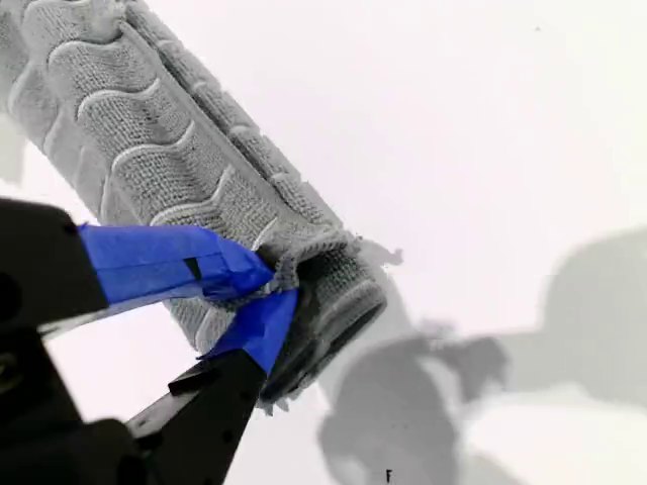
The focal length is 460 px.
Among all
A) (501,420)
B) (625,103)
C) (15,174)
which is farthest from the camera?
(15,174)

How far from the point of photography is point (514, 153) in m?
0.14

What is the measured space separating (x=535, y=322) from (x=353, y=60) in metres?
0.11

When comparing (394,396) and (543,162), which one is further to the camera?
(394,396)

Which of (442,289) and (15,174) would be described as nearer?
(442,289)

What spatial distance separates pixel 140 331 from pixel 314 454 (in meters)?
0.11

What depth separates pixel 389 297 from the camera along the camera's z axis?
16.9 centimetres

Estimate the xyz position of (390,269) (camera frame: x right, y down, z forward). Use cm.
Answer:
(2.4, 1.0, 16.7)

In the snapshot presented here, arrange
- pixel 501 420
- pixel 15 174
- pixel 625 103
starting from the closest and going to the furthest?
pixel 625 103 → pixel 501 420 → pixel 15 174

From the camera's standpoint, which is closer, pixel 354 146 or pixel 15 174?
pixel 354 146

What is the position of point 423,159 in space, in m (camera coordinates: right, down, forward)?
(0.032, -0.028, 0.153)

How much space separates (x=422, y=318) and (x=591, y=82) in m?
0.09

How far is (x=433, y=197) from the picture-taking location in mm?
154

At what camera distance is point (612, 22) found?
0.394 ft

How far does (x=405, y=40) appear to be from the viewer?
148mm

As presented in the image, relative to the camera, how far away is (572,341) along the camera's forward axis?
0.14 metres

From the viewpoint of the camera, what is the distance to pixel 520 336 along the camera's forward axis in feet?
0.49

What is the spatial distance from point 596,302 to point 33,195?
291 millimetres

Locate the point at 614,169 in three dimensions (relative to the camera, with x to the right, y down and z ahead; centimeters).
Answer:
(8.0, -2.0, 12.7)

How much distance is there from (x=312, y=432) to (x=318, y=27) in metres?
0.16

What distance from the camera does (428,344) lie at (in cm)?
16.5

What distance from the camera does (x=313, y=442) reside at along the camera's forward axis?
0.20 metres

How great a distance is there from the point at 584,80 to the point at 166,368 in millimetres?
218
